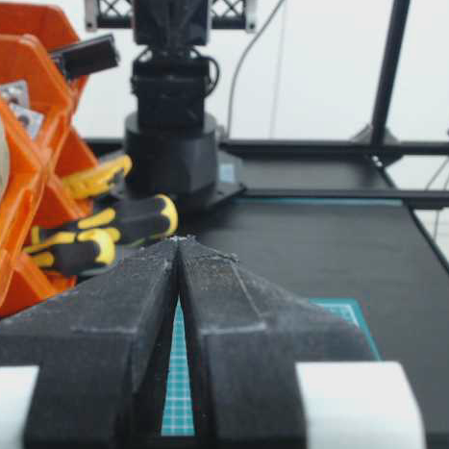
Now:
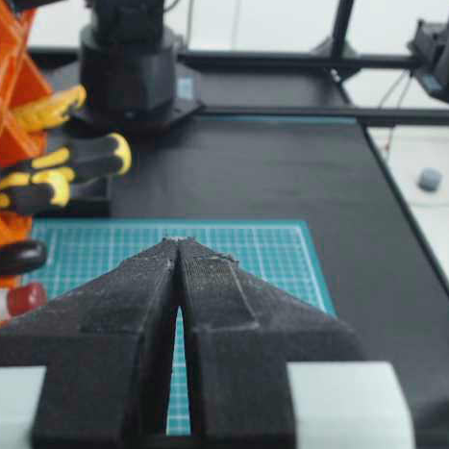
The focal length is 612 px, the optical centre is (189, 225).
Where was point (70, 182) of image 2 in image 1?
[116, 242]
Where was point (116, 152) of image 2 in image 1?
[163, 212]
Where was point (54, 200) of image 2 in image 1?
[99, 258]
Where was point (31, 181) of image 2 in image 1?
[76, 239]
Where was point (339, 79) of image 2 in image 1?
[382, 165]
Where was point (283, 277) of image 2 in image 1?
hidden
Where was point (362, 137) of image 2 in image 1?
[410, 217]
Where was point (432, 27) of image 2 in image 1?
out of view
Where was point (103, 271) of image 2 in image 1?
hidden
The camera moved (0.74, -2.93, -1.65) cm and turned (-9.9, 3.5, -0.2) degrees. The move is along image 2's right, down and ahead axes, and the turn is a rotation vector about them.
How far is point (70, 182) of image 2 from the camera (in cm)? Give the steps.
In image 1: (116, 242)
Lens distortion: small
Without the rotation = (116, 242) rotated by (9.9, -3.5, 0.2) degrees = (77, 135)
Shift in y = 135 − 182 = -47 px
Pixels from centre = 135 − 225 = -90 px
Depth = (focal length × move down − pixels from centre × move ahead) ÷ shift = (612 × (-2.93) − (-90) × (-1.65)) ÷ (-47) = (-1793.16 − 148.5) ÷ (-47) = -1941.66 ÷ (-47) = 41.3 cm
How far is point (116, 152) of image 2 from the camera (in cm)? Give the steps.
In image 1: (163, 212)
Lens distortion: small
Without the rotation = (163, 212) rotated by (9.9, -3.5, 0.2) degrees = (125, 104)
Shift in y = 104 − 152 = -48 px
Pixels from centre = 104 − 225 = -121 px
Depth = (focal length × move down − pixels from centre × move ahead) ÷ shift = (612 × (-2.93) − (-121) × (-1.65)) ÷ (-48) = (-1793.16 − 199.65) ÷ (-48) = -1992.81 ÷ (-48) = 41.5 cm
